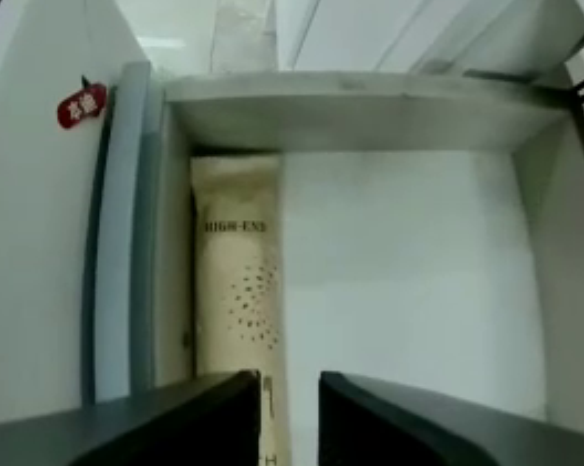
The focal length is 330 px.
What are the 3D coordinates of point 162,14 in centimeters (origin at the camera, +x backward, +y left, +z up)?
(-77.7, 35.8, 59.9)

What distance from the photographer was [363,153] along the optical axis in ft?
0.63

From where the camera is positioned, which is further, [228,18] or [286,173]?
[228,18]

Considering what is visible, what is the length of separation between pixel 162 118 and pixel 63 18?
0.185ft

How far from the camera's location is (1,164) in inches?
2.67

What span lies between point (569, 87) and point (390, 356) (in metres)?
0.18

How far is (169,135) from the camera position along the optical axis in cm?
13.8

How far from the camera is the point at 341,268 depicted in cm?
17.8

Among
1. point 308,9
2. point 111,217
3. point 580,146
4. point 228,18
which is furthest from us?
point 228,18

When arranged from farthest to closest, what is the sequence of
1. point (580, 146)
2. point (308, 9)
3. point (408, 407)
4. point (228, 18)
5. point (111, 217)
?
point (228, 18) > point (308, 9) > point (580, 146) > point (111, 217) > point (408, 407)

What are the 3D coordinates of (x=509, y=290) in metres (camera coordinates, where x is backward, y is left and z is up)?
(-0.180, -0.130, -0.036)

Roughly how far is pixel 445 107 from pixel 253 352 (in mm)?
154

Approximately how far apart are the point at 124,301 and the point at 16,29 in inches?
3.48

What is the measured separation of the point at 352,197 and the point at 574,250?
13.0 centimetres

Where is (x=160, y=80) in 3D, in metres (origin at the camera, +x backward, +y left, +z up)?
(-0.134, 0.059, 0.067)

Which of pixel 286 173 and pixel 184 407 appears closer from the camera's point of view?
pixel 184 407

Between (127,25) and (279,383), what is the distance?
18.6 centimetres

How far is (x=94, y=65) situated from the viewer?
0.350 feet

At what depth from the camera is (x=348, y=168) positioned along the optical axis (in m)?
0.19

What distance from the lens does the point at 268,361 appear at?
0.16 m

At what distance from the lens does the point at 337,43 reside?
316 millimetres

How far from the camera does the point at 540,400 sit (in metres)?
0.17

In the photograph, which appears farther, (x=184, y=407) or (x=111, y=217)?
(x=111, y=217)
